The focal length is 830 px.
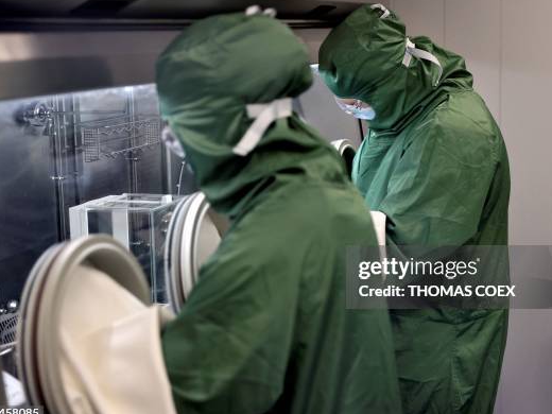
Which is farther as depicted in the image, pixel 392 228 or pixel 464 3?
pixel 464 3

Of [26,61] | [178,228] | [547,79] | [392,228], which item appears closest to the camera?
[26,61]

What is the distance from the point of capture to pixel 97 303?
113 cm

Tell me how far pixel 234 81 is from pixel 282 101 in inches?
3.9

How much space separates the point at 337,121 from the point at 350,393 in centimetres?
120

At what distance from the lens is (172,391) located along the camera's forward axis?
108 cm

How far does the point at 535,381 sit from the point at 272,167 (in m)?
1.84

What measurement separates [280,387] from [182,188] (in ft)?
2.41

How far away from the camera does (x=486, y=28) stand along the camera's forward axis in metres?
2.58

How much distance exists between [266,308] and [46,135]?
1.86 feet

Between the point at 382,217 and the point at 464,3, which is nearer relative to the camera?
the point at 382,217

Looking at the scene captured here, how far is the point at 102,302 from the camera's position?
1135 mm

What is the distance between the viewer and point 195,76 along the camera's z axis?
1.13 meters

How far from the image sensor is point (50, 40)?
105 cm

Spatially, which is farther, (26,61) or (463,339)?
(463,339)

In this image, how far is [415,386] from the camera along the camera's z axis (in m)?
1.81

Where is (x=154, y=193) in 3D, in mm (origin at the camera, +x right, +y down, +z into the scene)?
(-252, -28, 1735)

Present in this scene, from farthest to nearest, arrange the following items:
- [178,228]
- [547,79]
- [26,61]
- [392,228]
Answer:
1. [547,79]
2. [392,228]
3. [178,228]
4. [26,61]

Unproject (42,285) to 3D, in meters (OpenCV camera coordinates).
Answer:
(-0.28, 0.09, 1.02)

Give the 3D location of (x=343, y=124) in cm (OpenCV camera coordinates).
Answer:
(19, -24, 238)

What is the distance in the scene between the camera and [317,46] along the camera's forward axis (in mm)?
1806

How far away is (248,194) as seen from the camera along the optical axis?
1204 mm

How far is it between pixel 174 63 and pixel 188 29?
9cm
